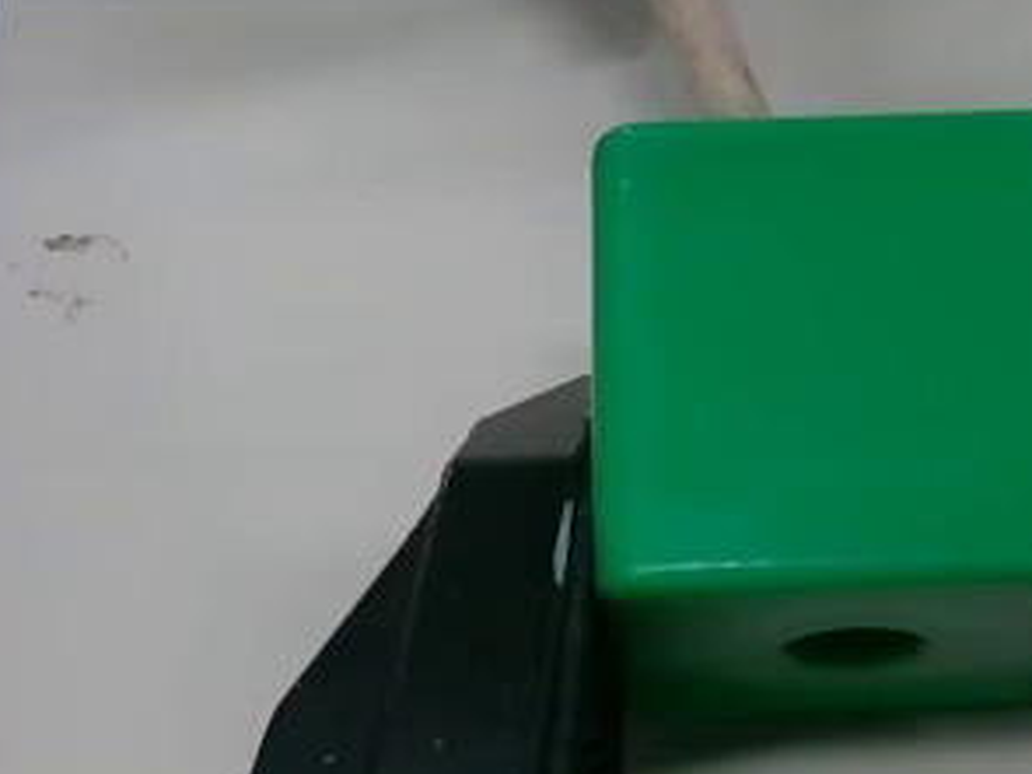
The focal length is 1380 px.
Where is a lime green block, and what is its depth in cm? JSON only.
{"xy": [858, 460], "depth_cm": 7.1}
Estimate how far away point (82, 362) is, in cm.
11.0
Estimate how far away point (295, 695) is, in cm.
6.4
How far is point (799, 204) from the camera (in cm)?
7.8
